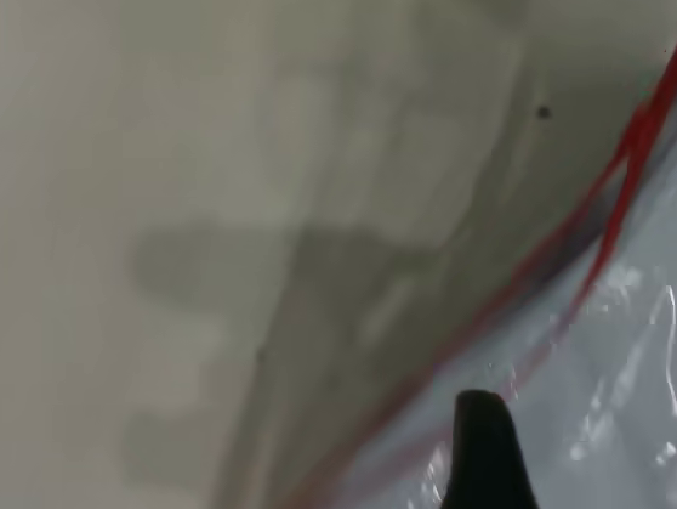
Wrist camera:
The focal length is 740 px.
- the point at <405, 158> distance from lens: 0.28 m
- distance from camera to the point at <74, 462>: 0.27 m
- sensor-to-point at <400, 41> distance: 0.29 m
- depth of the point at <297, 191>: 0.28 m
- direct distance the point at <79, 114>–the point at <297, 191>: 0.08 m
- depth reading for the point at <89, 122>: 0.27 m
- the point at <79, 114> range from camera: 0.27 m
- depth reading for the point at <206, 411>: 0.27 m
